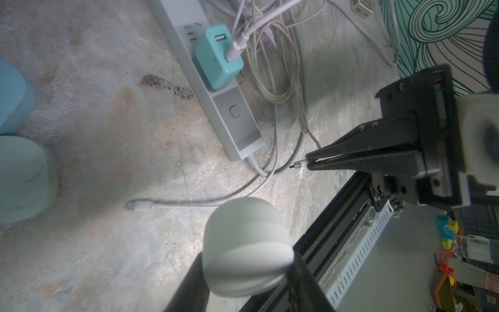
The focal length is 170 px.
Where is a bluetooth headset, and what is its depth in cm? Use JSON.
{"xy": [247, 243], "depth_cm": 6.6}
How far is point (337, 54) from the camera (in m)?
0.368
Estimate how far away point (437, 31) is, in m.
0.473
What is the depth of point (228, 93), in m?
0.206
